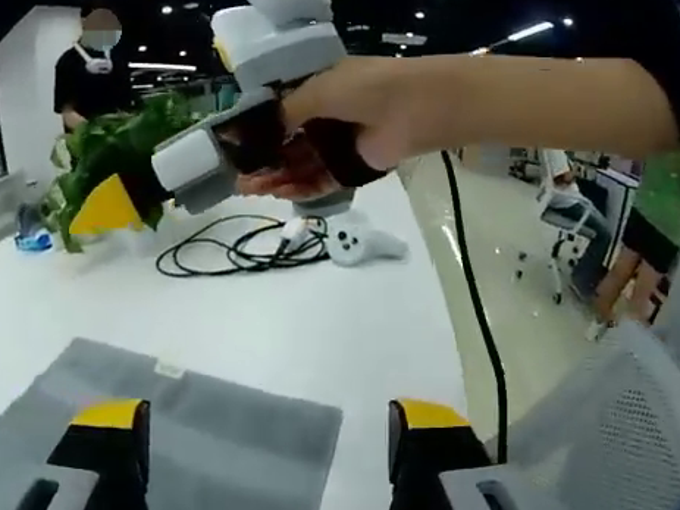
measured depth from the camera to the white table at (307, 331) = 36cm
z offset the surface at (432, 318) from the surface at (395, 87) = 25cm
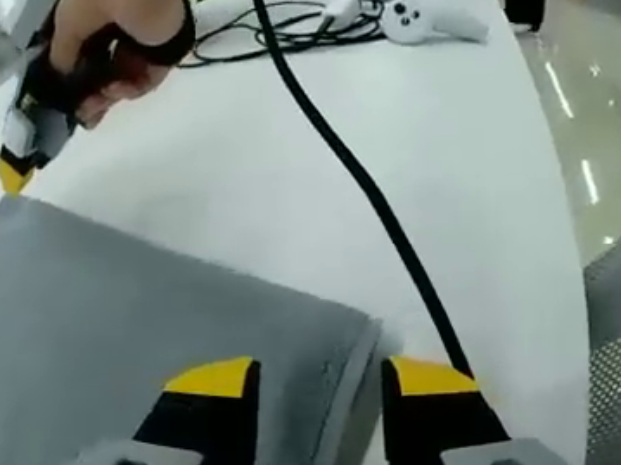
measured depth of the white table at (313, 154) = 26cm
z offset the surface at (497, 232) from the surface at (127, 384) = 4cm
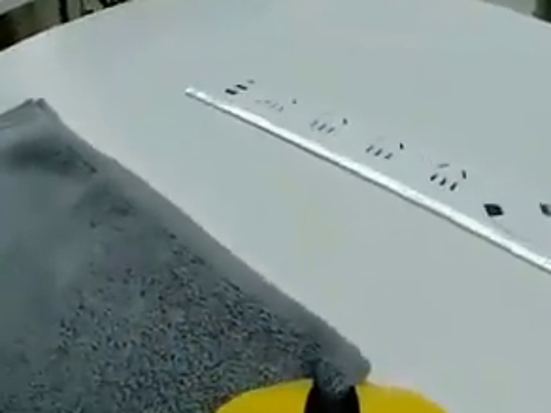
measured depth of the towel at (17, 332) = 13cm
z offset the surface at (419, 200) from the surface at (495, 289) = 4cm
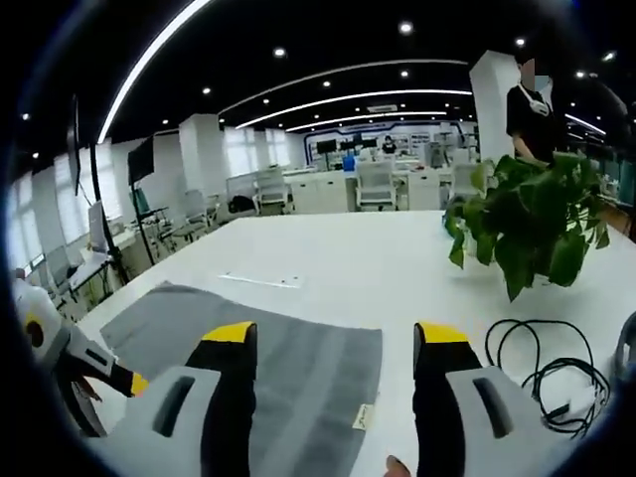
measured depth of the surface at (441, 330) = 8cm
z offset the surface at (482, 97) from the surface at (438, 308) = 188cm
